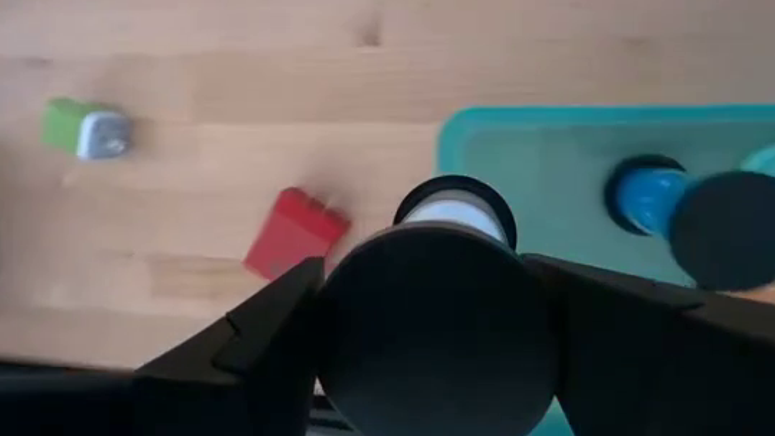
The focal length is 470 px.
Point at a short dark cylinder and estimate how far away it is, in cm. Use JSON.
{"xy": [439, 323], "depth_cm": 8.5}
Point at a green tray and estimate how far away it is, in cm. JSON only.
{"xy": [557, 170], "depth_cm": 27.9}
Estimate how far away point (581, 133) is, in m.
0.27
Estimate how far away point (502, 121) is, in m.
0.28
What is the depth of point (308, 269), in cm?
9.6
